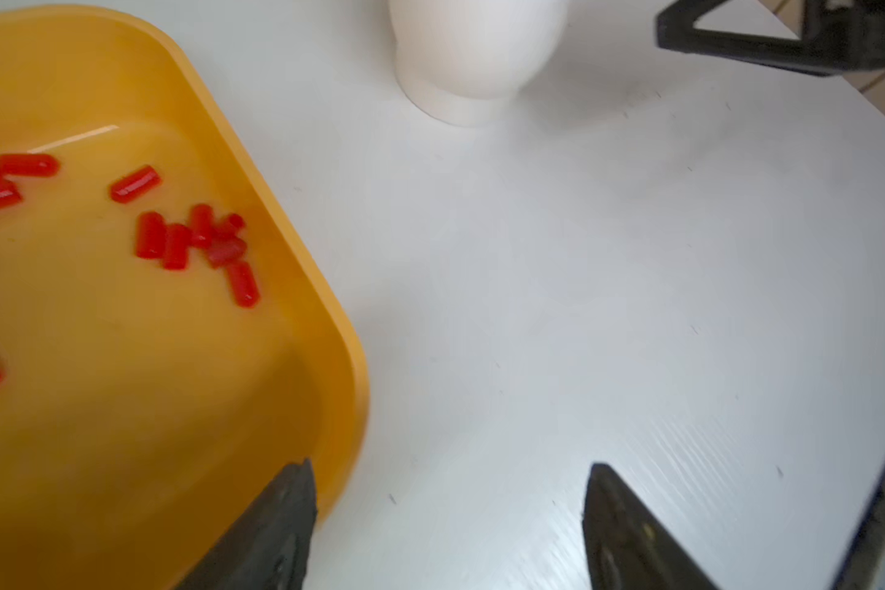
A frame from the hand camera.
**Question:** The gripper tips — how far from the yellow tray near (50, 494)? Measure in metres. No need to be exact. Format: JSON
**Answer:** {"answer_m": 0.18}

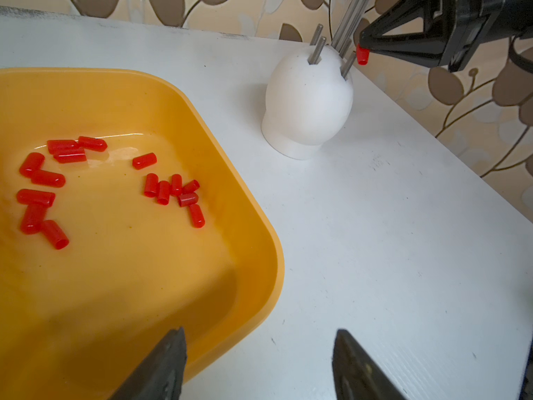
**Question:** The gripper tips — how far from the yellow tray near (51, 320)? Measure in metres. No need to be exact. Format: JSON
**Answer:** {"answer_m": 0.15}

